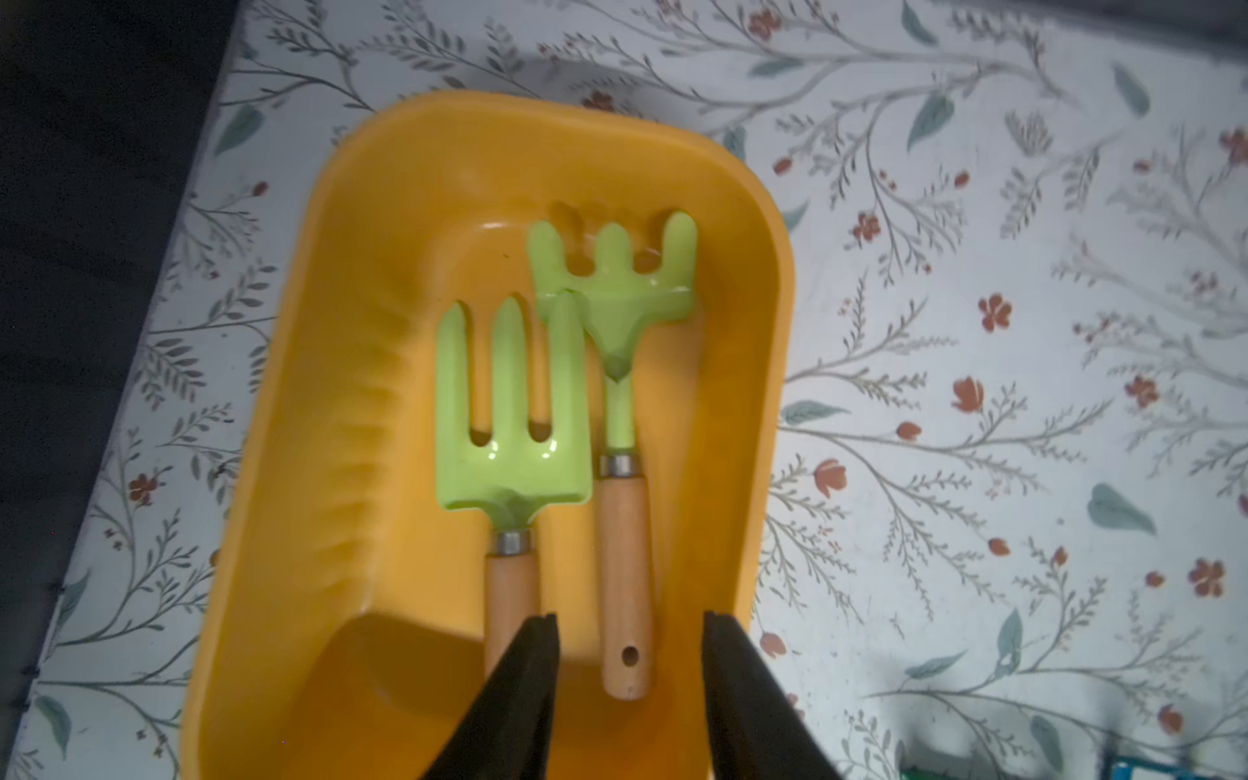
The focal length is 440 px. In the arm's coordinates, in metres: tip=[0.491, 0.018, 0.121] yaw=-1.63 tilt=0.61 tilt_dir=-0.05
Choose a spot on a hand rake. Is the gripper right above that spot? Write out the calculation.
Hand rake: pixel (624, 540)
Going straight down, the gripper lands at: (623, 551)
Error right in the picture ≈ 0.001 m
Error up in the picture ≈ 0.004 m
Picture right, in the arm's axes = (cos(yaw), sin(yaw)) = (cos(-1.63), sin(-1.63)) = (-0.059, -0.998)
Picture up, in the arm's axes = (-sin(yaw), cos(yaw)) = (0.998, -0.059)
Move = error right * picture right + error up * picture up = 0.001 * (-0.059, -0.998) + 0.004 * (0.998, -0.059) = (0.004, -0.001) m
Target = tip + move = (0.491, 0.018) + (0.004, -0.001) = (0.495, 0.017) m
Distance to move = sqrt(0.004^2 + (-0.001)^2) = 0.004 m
Lined up (within 0.02 m)? 0.004 < 0.02, so yes
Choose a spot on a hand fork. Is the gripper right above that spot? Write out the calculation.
Hand fork: pixel (506, 418)
Going straight down, the gripper lands at: (623, 551)
Error right in the picture ≈ -0.053 m
Error up in the picture ≈ 0.053 m
Picture right, in the arm's axes = (cos(yaw), sin(yaw)) = (cos(-1.63), sin(-1.63)) = (-0.059, -0.998)
Picture up, in the arm's axes = (-sin(yaw), cos(yaw)) = (0.998, -0.059)
Move = error right * picture right + error up * picture up = -0.053 * (-0.059, -0.998) + 0.053 * (0.998, -0.059) = (0.056, 0.050) m
Target = tip + move = (0.491, 0.018) + (0.056, 0.050) = (0.547, 0.068) m
Distance to move = sqrt(0.056^2 + 0.050^2) = 0.075 m
Lined up (within 0.02 m)? 0.075 >= 0.02, so no
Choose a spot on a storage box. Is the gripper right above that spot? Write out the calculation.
Storage box: pixel (324, 405)
Going straight down, the gripper lands at: (623, 551)
Error right in the picture ≈ -0.112 m
Error up in the picture ≈ 0.054 m
Picture right, in the arm's axes = (cos(yaw), sin(yaw)) = (cos(-1.63), sin(-1.63)) = (-0.059, -0.998)
Picture up, in the arm's axes = (-sin(yaw), cos(yaw)) = (0.998, -0.059)
Move = error right * picture right + error up * picture up = -0.112 * (-0.059, -0.998) + 0.054 * (0.998, -0.059) = (0.061, 0.109) m
Target = tip + move = (0.491, 0.018) + (0.061, 0.109) = (0.552, 0.127) m
Distance to move = sqrt(0.061^2 + 0.109^2) = 0.125 m
Lined up (within 0.02 m)? 0.125 >= 0.02, so no
